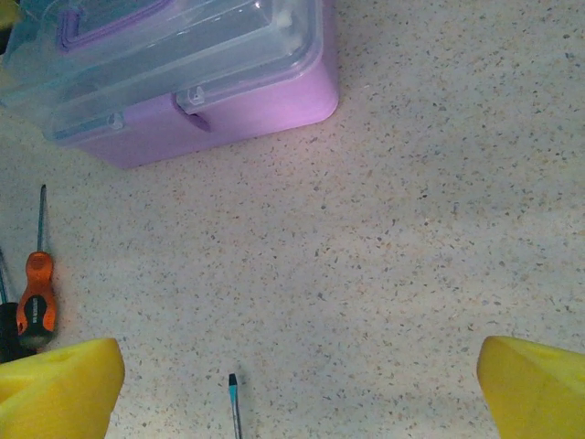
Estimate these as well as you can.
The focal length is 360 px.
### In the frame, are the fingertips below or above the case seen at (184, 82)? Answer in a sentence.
The fingertips appear below the case seen at (184, 82) in the frame.

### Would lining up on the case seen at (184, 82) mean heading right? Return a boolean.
False

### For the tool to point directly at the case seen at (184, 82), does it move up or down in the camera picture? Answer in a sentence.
To face the case seen at (184, 82) head-on, the arm should shift in its camera frame up.

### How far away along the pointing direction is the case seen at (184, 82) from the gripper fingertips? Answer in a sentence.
The fingertips would draw even with the case seen at (184, 82) after a forward move of 21.1cm.

